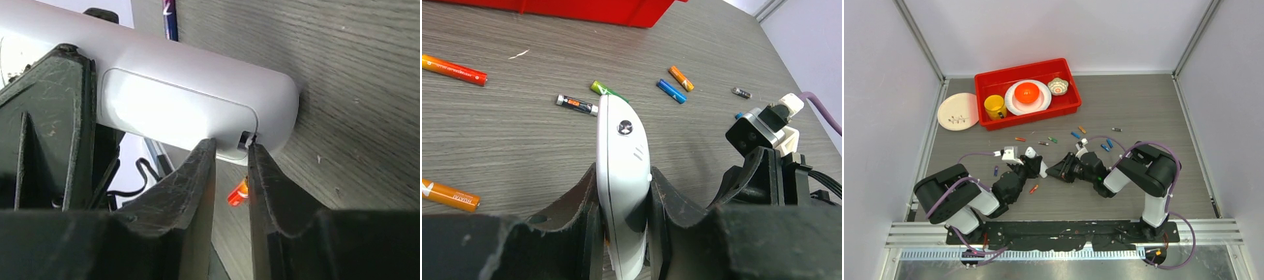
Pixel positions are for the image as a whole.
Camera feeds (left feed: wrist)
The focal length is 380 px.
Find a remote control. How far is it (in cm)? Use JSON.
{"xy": [187, 90], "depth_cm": 14.0}
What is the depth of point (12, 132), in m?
0.148
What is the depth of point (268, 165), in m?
0.113
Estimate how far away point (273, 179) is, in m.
0.101
